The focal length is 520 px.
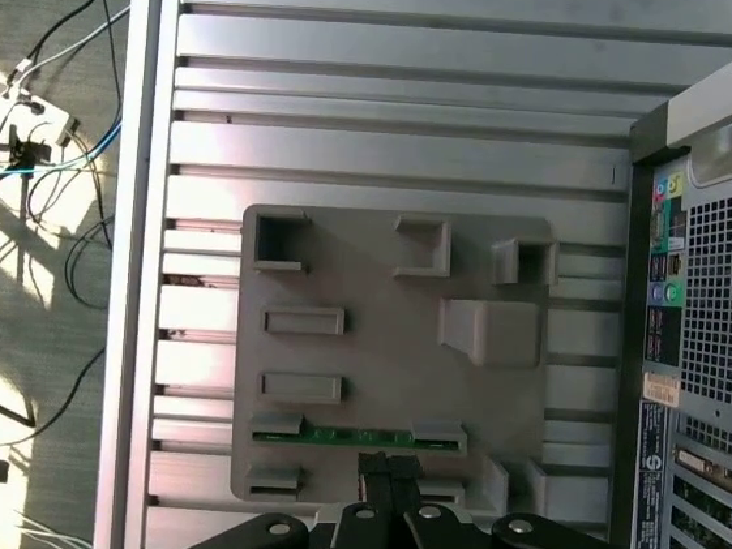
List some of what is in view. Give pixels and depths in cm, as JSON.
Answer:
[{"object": "grey holder tray", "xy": [371, 313], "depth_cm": 36.1}, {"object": "slatted counter", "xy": [397, 89], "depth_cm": 37.4}]

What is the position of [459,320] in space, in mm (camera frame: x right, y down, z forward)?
(51, 25, 284)

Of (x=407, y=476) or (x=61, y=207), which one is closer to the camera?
(x=407, y=476)

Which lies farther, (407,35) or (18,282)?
(18,282)

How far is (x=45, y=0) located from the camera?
3.992ft

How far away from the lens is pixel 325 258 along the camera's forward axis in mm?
362

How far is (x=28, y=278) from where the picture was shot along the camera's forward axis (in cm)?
118.9

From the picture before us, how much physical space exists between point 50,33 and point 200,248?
119.6 cm

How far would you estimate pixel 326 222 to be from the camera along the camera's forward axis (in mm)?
363

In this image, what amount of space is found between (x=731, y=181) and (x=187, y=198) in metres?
0.338

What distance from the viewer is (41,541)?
117.5 cm

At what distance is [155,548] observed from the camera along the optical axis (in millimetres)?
361

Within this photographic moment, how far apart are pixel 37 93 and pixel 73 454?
86.0 centimetres

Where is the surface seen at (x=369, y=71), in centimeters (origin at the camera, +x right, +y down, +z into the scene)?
(0.3, -14.8, 37.6)

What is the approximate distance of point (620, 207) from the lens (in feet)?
1.223

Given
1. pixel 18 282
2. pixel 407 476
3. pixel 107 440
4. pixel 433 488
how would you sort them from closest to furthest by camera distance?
pixel 407 476, pixel 433 488, pixel 107 440, pixel 18 282

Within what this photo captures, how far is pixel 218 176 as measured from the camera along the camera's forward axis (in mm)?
371

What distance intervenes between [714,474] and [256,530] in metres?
0.305
